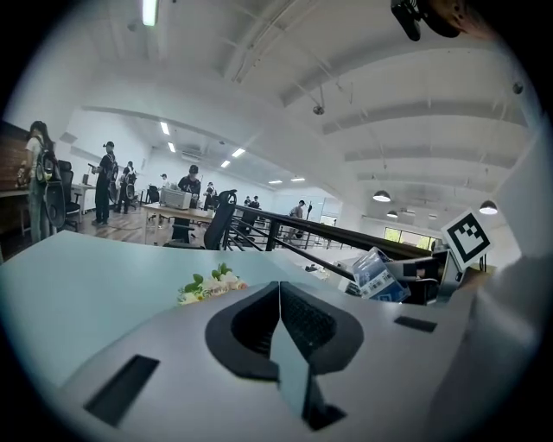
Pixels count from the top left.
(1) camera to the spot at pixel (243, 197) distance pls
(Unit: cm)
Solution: 540 centimeters
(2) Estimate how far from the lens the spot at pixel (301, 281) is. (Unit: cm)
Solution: 52 centimeters
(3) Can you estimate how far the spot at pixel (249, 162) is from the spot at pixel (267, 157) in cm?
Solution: 295 centimeters
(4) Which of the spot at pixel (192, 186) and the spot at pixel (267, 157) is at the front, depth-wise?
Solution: the spot at pixel (192, 186)
